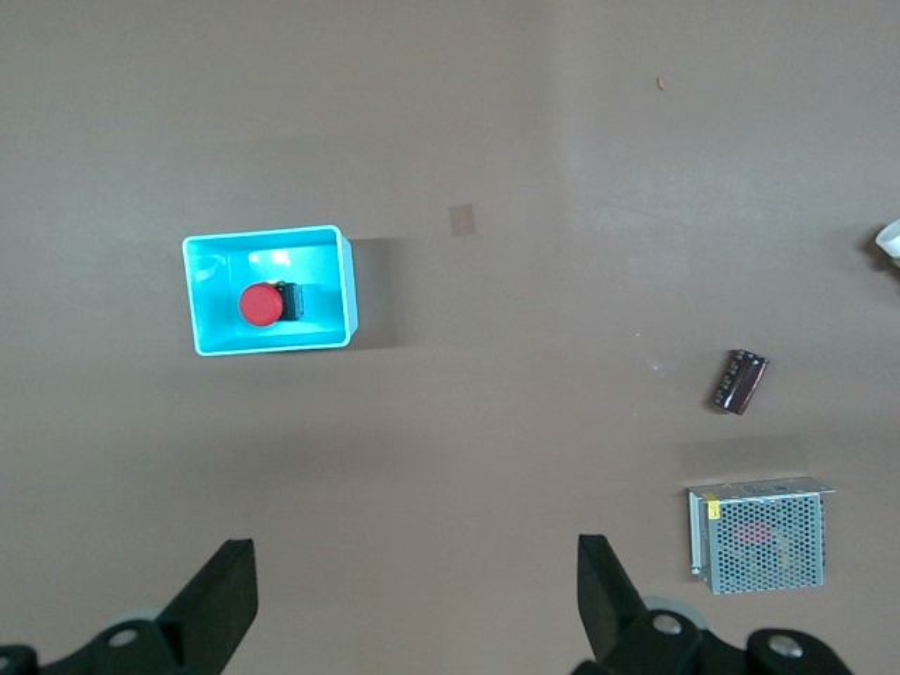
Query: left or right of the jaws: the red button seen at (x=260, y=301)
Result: For the red button seen at (x=260, y=301), it's left.
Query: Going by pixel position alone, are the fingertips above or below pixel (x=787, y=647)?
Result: The fingertips appear above pixel (x=787, y=647) in the photo.
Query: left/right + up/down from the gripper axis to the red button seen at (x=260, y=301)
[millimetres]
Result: Move 161 mm left and 71 mm up.
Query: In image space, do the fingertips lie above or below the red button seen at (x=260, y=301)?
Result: The fingertips appear below the red button seen at (x=260, y=301) in the image.
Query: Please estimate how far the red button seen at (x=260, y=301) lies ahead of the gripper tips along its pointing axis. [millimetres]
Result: 322 mm or so.
